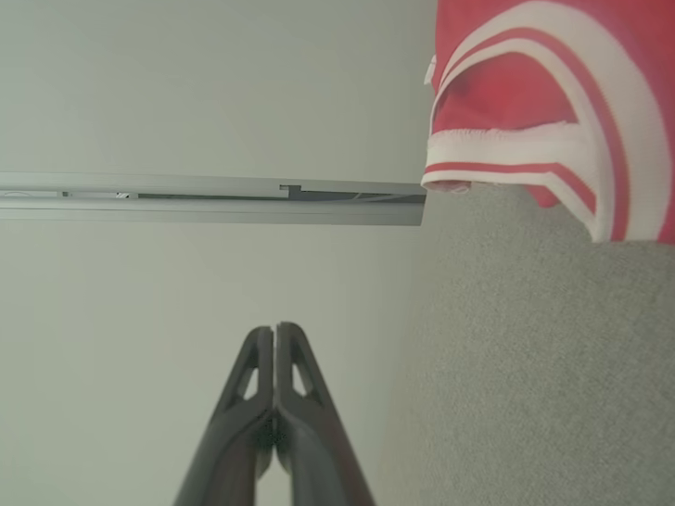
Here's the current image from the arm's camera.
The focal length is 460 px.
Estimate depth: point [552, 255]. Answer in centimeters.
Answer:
24.2
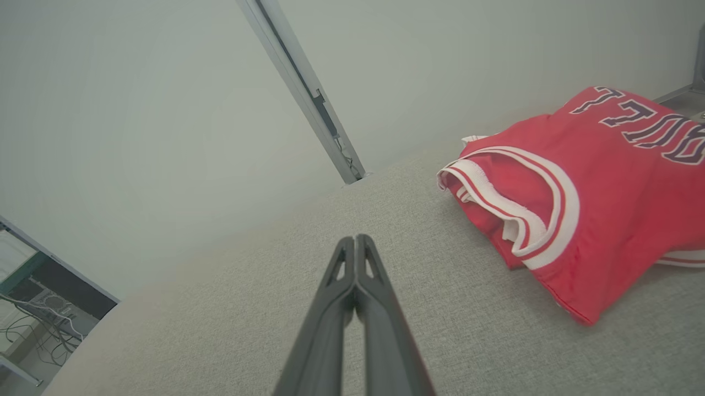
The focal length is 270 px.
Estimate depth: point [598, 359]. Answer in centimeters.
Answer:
15.8
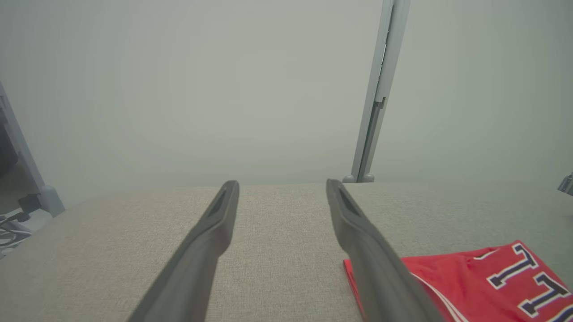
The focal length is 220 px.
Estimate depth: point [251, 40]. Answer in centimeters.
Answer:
55.5
